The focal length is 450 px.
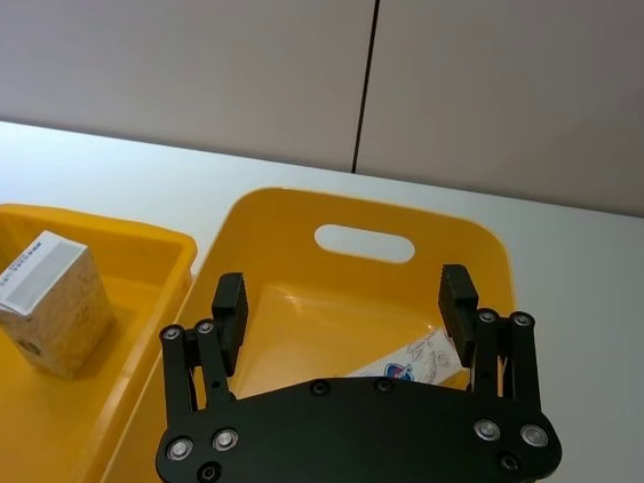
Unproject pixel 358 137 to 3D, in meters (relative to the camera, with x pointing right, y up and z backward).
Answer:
(0.041, 0.115, -0.498)

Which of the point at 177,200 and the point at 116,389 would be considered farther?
the point at 177,200

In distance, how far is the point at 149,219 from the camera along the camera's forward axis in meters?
0.474

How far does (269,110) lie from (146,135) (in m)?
0.177

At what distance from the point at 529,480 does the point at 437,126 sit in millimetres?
410

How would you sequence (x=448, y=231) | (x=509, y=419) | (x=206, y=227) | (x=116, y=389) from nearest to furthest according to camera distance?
(x=509, y=419), (x=116, y=389), (x=448, y=231), (x=206, y=227)

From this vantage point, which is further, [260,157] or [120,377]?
[260,157]

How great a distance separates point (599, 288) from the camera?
44.3 centimetres

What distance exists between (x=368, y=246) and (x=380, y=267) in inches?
3.08

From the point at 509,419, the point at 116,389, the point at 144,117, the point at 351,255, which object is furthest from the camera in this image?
the point at 144,117

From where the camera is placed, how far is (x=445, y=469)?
99mm

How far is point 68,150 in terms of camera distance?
0.549 meters

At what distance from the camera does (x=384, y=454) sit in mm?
103

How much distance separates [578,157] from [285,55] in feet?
1.022

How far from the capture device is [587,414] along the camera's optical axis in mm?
356

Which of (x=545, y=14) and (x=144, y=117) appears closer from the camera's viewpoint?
(x=545, y=14)

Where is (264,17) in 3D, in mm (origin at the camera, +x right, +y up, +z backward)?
(-54, 210, -420)

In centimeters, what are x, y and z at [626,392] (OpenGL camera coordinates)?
(25.5, -12.6, -37.1)

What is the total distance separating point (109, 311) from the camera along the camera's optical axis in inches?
14.59

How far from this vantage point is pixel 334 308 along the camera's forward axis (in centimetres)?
41.0

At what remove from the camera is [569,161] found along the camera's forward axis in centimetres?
45.5

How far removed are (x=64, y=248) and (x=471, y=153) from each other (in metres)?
0.390

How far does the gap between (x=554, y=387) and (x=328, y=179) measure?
1.025ft
